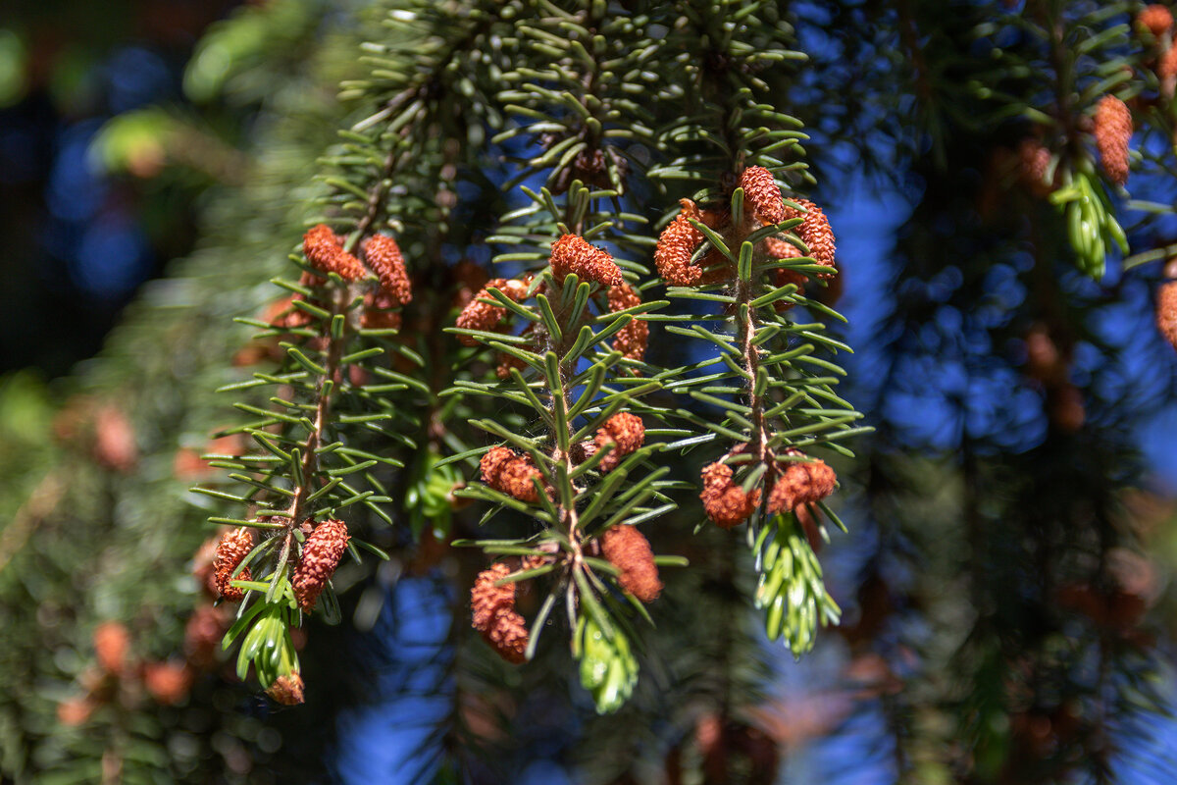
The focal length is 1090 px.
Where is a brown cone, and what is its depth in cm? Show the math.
Location: (319, 561)
Opposite edges: (299, 606), (336, 520)
Size in pixels = sqrt((336 - 299)^2 + (606 - 520)^2) = 94 px
Physical size ≈ 1.9 cm
Distance = focal length * physical size / size in pixels = 1090 * 1.9 / 94 = 22.0 cm
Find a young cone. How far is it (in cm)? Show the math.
Location: (498, 614)
Opposite edges: (484, 570), (514, 664)
Size in pixels = sqrt((514 - 484)^2 + (664 - 570)^2) = 99 px
Physical size ≈ 2.0 cm
Distance = focal length * physical size / size in pixels = 1090 * 2.0 / 99 = 22.0 cm
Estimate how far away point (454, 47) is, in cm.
29.2
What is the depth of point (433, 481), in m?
0.278
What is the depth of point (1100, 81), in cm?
27.9
